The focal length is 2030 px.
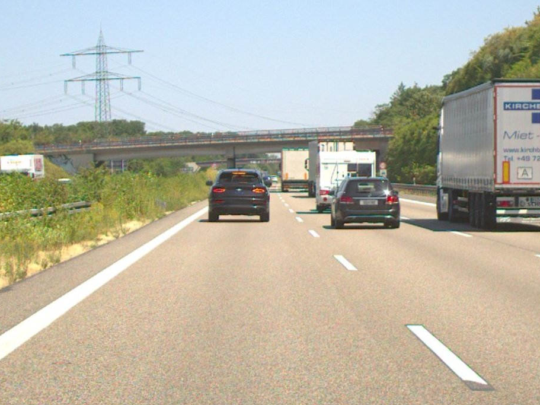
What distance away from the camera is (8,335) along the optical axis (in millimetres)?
18899

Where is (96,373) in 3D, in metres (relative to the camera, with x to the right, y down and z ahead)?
(-1.32, 1.29, 15.41)

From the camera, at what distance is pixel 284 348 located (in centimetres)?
1774

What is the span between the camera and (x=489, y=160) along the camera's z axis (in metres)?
58.7

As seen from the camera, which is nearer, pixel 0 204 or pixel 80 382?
pixel 80 382

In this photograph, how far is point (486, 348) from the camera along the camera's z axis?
17.7 metres

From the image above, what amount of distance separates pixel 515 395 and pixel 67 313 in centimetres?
872

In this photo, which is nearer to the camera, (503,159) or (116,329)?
(116,329)

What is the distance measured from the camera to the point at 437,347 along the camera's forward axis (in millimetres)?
17941

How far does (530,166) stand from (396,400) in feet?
129

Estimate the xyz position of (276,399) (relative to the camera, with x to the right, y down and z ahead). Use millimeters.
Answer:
(46, 1328, 13771)

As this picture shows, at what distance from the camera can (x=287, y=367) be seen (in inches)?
632

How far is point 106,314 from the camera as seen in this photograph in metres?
21.9

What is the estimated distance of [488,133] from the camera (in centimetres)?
5868

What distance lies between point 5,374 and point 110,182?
48.1 meters

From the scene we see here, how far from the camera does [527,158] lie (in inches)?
2070

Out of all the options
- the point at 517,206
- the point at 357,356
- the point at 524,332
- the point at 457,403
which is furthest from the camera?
the point at 517,206

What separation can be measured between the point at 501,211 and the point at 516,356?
39942mm

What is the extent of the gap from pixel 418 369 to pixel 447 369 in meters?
0.23

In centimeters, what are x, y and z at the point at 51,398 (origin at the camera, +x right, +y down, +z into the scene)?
(-148, 133, 1383)

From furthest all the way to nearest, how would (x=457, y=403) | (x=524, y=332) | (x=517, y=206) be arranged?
(x=517, y=206)
(x=524, y=332)
(x=457, y=403)

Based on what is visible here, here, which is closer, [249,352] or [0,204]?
[249,352]

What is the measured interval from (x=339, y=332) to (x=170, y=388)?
16.6ft
